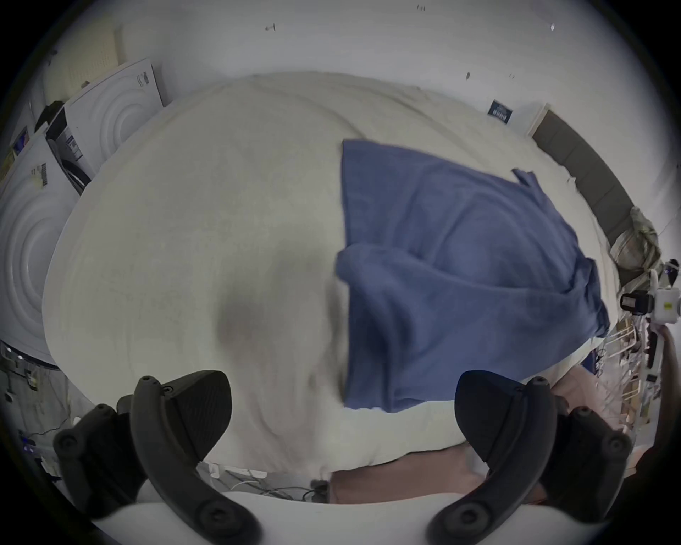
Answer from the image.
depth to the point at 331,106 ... 352 mm
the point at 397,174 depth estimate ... 258 mm
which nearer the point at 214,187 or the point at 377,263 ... the point at 377,263
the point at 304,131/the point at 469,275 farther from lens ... the point at 304,131
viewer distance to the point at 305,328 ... 170 mm
